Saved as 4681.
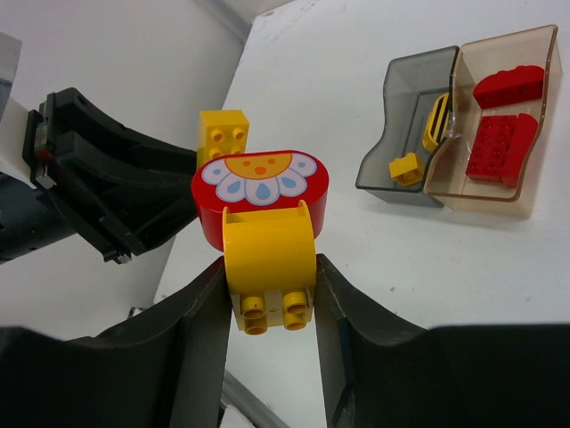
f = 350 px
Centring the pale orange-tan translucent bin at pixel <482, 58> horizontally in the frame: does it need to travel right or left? left
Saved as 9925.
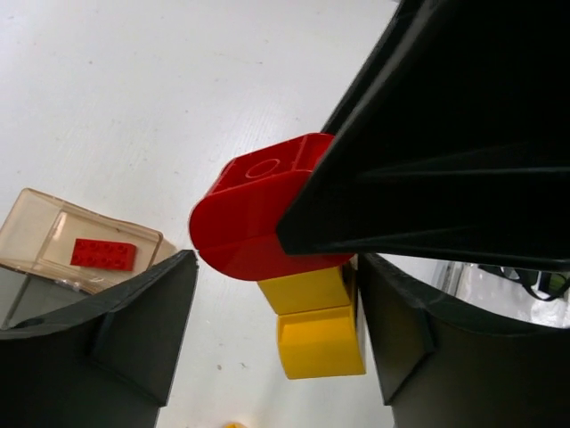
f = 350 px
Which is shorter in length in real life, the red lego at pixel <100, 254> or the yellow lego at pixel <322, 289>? the yellow lego
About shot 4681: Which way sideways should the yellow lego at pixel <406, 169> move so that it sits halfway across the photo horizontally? left
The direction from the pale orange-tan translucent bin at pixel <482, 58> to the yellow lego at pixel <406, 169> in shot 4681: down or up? down
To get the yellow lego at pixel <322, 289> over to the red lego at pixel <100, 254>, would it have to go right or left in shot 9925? left
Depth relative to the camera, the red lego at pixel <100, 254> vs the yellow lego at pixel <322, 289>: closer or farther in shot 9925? farther
